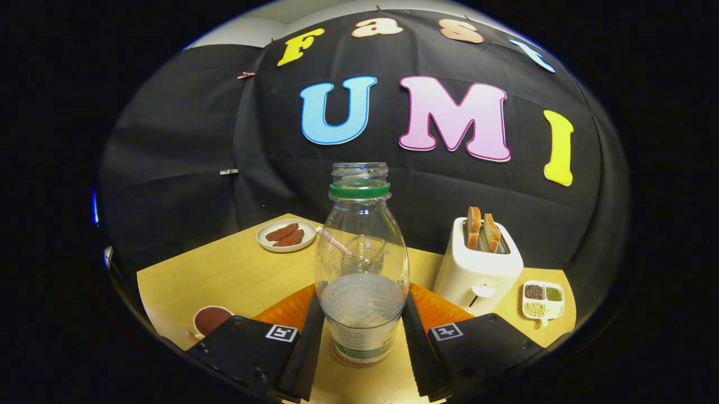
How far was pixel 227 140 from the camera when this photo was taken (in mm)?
785

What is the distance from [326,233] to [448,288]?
24.3 centimetres

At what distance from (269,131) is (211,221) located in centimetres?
69.2

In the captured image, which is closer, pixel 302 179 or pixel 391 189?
pixel 391 189

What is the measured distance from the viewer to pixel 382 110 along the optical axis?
0.518 meters

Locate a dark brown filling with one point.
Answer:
[210, 319]

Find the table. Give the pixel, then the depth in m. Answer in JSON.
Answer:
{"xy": [236, 275], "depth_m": 0.363}

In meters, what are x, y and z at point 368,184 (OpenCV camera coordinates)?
(0.002, -0.014, 0.089)

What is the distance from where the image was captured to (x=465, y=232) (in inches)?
11.82

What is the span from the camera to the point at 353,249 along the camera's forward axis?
91mm

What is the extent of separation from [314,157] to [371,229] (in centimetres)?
66.9

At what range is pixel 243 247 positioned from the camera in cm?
50.3

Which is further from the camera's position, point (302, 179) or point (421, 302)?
point (302, 179)

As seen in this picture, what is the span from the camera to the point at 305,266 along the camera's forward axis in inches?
17.25

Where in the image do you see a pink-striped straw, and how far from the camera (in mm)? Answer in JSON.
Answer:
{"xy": [332, 239], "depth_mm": 94}

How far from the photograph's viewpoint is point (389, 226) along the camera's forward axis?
9.6cm

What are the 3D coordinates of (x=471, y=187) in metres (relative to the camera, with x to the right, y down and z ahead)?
(0.320, -0.075, 0.481)

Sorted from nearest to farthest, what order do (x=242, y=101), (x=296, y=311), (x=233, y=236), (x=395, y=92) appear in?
1. (x=296, y=311)
2. (x=395, y=92)
3. (x=233, y=236)
4. (x=242, y=101)

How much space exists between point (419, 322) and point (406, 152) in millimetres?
537

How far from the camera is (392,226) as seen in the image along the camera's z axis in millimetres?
98
